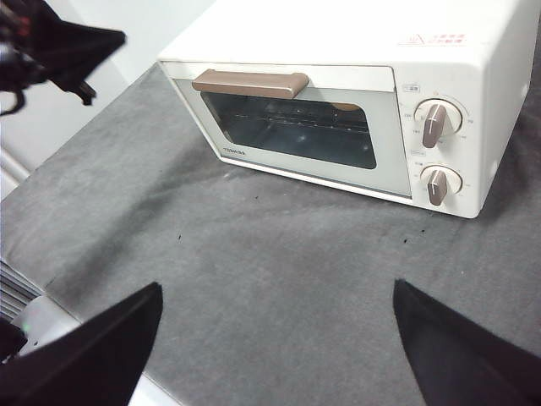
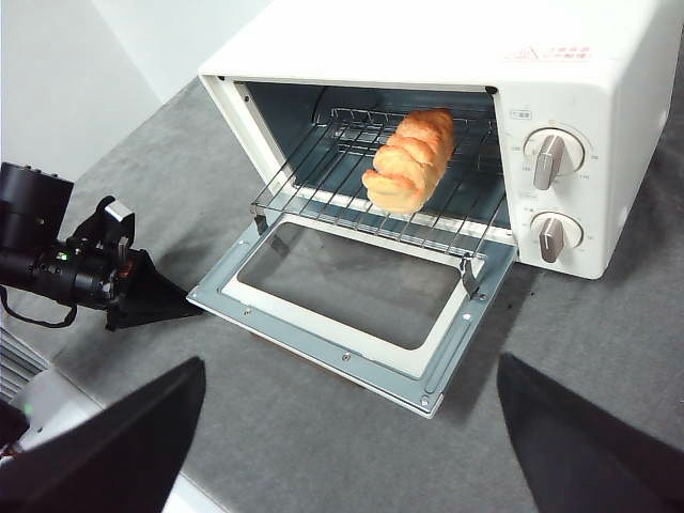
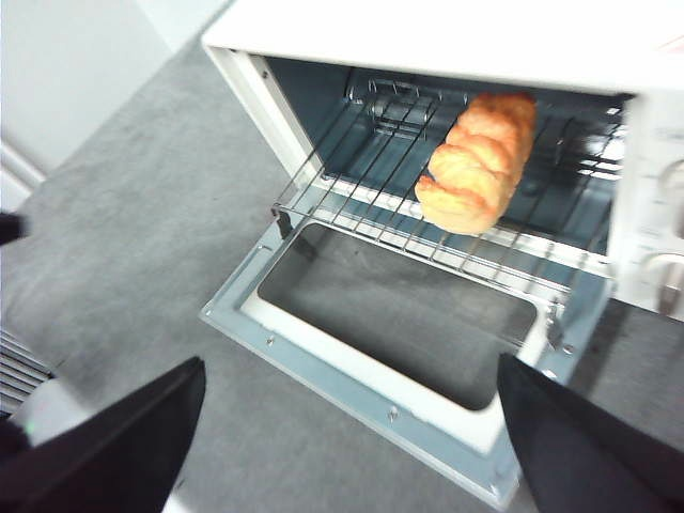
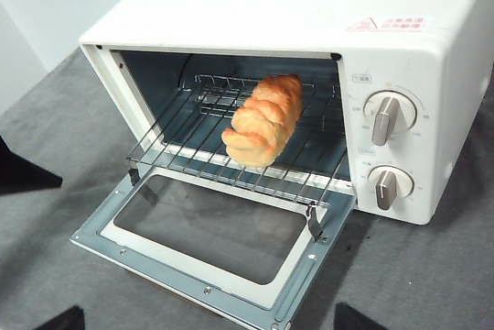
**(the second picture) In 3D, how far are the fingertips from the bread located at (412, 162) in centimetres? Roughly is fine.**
Close to 30 centimetres.

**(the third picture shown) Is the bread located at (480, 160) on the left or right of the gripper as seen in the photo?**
Right, no doubt.

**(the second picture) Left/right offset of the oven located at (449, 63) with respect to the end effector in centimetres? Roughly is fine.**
For the oven located at (449, 63): 6 centimetres right.

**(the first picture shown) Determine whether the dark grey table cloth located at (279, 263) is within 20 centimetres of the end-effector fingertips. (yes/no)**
No

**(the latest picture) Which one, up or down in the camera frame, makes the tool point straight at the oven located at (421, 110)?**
Looks like up.

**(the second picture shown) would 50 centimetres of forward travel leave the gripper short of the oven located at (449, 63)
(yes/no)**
No

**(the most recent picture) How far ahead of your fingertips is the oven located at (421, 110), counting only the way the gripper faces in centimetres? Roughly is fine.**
19 centimetres ahead.

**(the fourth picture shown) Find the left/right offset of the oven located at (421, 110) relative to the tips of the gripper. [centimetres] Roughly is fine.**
I'd say 15 centimetres right.

